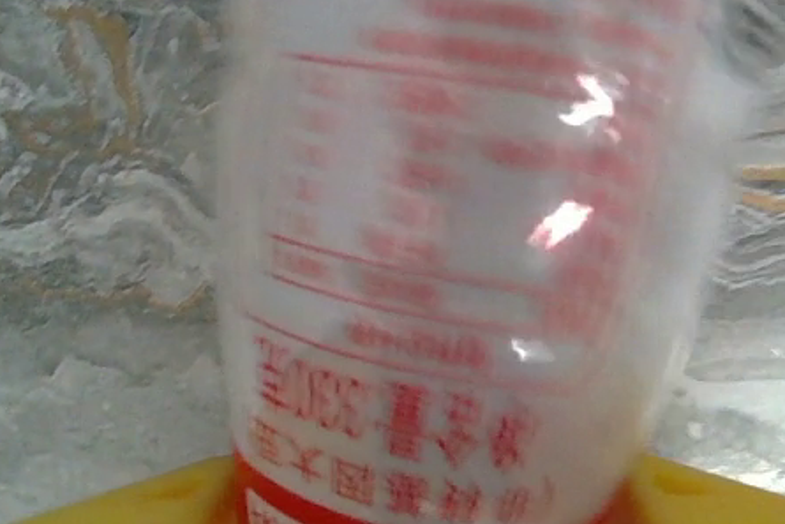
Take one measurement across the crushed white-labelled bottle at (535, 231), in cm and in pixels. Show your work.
Real size ~ 7.6 cm
Opposite edges: (219, 216), (717, 241)
Apparent size = sqrt((717 - 219)**2 + (241 - 216)**2) = 499 px
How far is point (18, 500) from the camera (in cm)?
11.6
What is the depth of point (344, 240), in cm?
7.8
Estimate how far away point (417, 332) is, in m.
0.07
